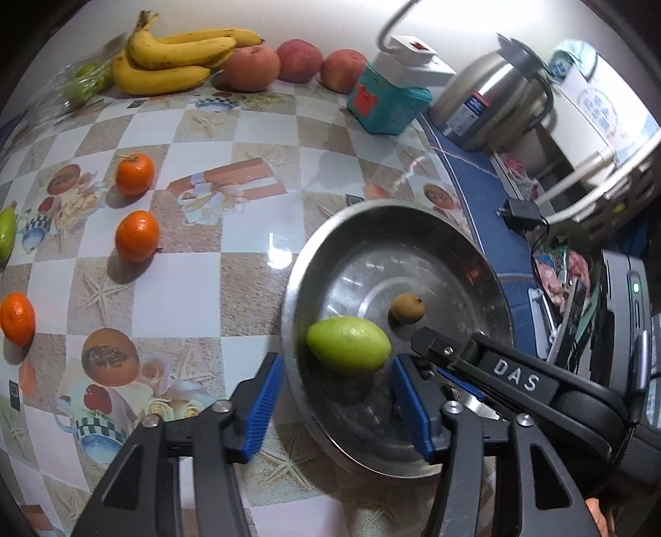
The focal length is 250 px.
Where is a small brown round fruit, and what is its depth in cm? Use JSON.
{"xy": [407, 308], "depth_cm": 19.4}
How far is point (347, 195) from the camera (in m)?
0.229
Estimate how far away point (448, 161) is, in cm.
34.1
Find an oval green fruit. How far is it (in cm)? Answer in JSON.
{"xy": [350, 345], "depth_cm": 15.1}
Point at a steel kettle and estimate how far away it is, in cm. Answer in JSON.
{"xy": [471, 105], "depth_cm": 30.8}
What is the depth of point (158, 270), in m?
0.150
